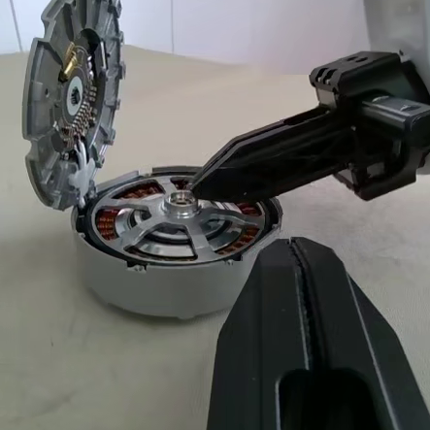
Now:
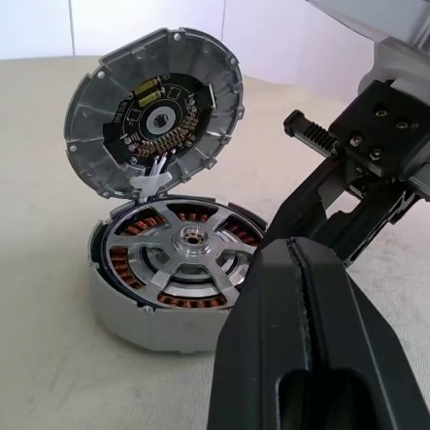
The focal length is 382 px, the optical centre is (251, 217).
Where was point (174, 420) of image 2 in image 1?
[185, 371]
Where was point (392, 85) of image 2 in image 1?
moved
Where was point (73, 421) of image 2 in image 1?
[87, 384]
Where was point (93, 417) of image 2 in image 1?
[106, 378]
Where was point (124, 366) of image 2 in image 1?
[128, 330]
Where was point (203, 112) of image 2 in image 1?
moved
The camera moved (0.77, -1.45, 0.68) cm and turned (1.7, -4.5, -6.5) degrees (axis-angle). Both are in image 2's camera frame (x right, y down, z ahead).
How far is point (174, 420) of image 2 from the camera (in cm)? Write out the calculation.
In image 1: (185, 371)
Lens distortion: small
With the camera's turn undone = (185, 371) rotated by (-1.7, 4.5, 6.5) degrees = (197, 376)
Shift in y = 376 - 420 = -44 px
Pixels from centre = 376 - 217 = 159 px
Depth = (focal length × move down - pixels from centre × move ahead) / shift = (382 × (-1.45) - 159 × 0.68) / (-44) = (-553.9 - 108.12) / (-44) = -662.02 / (-44) = 15.0 cm
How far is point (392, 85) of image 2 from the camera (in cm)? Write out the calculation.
In image 1: it moved, so can't triangulate
Estimated depth ≈ 14.3 cm
